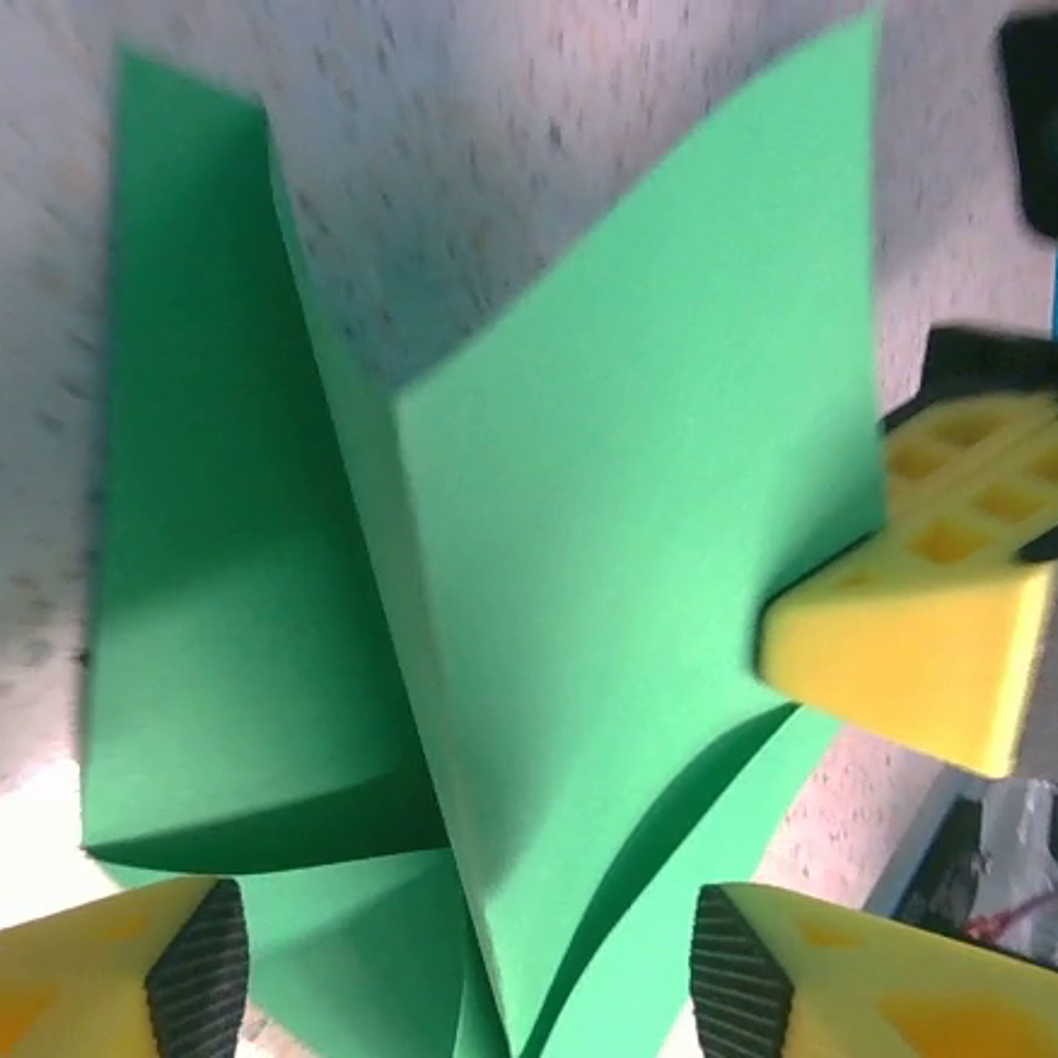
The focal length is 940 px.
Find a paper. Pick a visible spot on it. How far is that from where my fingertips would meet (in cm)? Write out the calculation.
Where the fingertips would meet: at (469, 924), depth ≈ 9.3 cm
Paper: at (368, 682), depth ≈ 13.9 cm
Ahead = object depth - fingertip depth = 13.9 - 9.3 = 4.6 cm
Right of the fingertips ≈ -1.4 cm
Down from the fingertips ≈ -1.9 cm
Straight-line distance = √(ahead² + right² + down²) = √(4.6² + (-1.4)² + (-1.9)²) = 5.2 cm
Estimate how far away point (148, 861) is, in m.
0.118
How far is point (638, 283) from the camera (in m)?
0.098
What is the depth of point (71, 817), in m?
0.111
